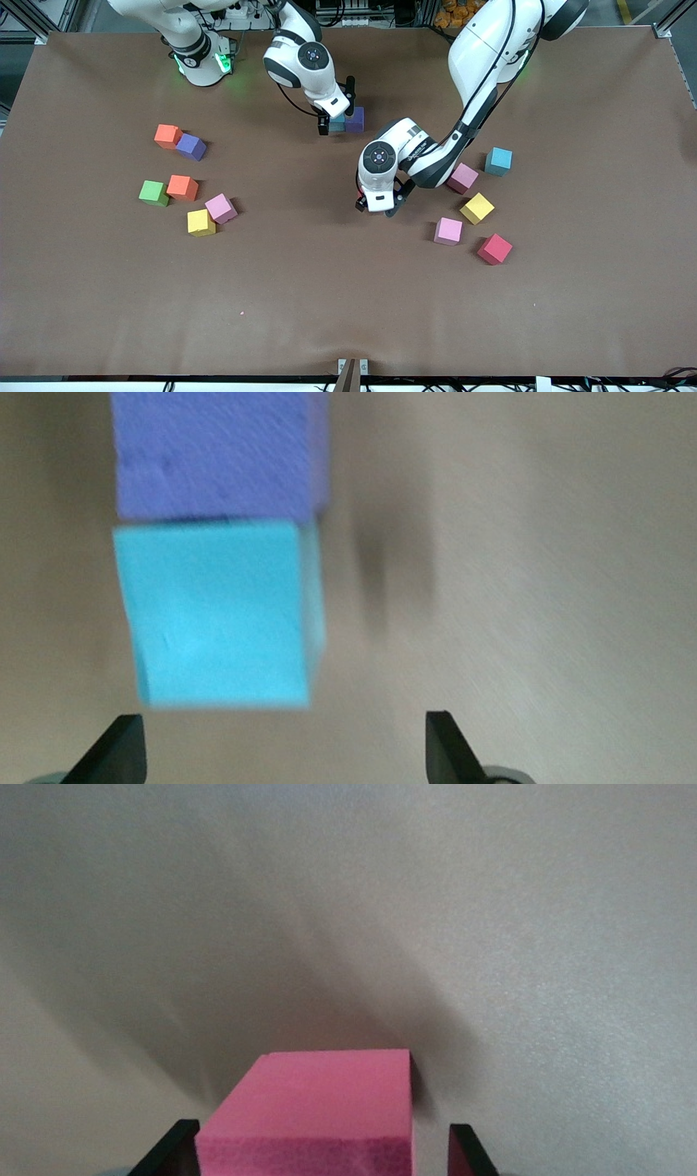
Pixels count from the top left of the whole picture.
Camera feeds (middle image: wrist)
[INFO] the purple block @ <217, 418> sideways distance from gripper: 1.9 centimetres to the left
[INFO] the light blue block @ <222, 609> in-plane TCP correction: 2.0 centimetres to the left / 4.0 centimetres up
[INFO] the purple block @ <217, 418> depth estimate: 14.3 centimetres
